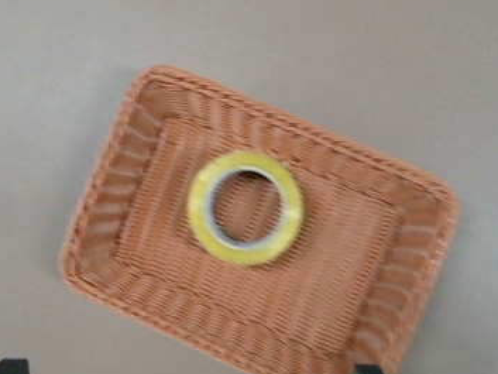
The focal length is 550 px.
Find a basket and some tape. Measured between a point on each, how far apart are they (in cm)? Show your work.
Basket: pixel (153, 267), depth ≈ 60.0 cm
Tape: pixel (249, 254), depth ≈ 56.1 cm
Difference across the image ≈ 10.5 cm
Depth difference = 60.0 - 56.1 = 3.9 cm
Straight-line distance = sqrt(difference across the image^2 + depth difference^2) = sqrt(10.5^2 + 3.9^2) = 11.2 cm
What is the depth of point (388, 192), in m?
0.56
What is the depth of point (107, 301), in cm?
54.7
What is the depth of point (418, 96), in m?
0.59
